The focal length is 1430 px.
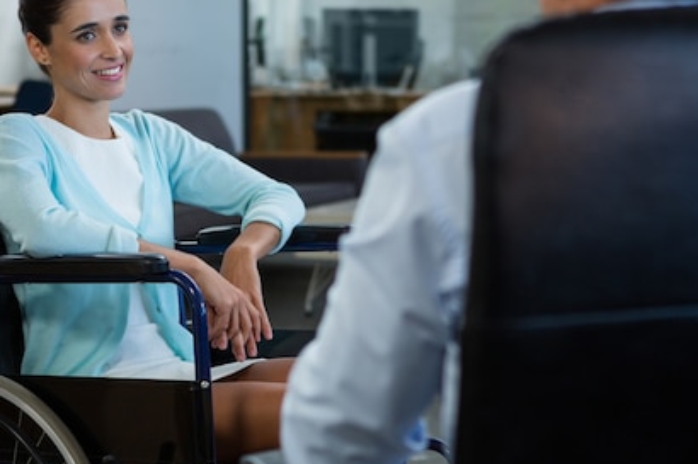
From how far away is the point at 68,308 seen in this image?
79.8 inches

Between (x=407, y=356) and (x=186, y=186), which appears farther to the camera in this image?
(x=186, y=186)

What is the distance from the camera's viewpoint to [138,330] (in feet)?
6.77

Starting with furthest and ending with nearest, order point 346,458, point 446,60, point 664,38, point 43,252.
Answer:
1. point 446,60
2. point 43,252
3. point 346,458
4. point 664,38

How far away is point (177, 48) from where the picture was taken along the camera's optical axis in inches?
307

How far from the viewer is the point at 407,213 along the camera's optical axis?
982 mm

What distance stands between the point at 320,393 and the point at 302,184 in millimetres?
5275

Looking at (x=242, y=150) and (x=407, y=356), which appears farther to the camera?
(x=242, y=150)

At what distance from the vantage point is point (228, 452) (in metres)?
1.93

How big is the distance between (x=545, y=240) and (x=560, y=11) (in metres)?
0.23

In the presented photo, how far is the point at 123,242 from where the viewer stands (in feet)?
6.42

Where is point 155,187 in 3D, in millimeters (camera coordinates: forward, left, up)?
(2178, 294, 68)

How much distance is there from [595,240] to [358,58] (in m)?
6.93

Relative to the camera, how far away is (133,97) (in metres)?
7.90

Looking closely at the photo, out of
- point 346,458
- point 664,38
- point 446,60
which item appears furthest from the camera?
point 446,60

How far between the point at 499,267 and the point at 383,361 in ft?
0.47

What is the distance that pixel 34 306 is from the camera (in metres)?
2.05

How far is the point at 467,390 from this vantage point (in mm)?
953

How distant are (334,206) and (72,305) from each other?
3.52 m

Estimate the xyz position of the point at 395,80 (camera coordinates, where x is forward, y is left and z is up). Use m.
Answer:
(7.76, -0.25, 0.82)

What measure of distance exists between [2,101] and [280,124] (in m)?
1.52

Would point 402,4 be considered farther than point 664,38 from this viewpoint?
Yes

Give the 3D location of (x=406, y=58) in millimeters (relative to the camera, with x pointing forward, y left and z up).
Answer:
(7743, -306, 934)
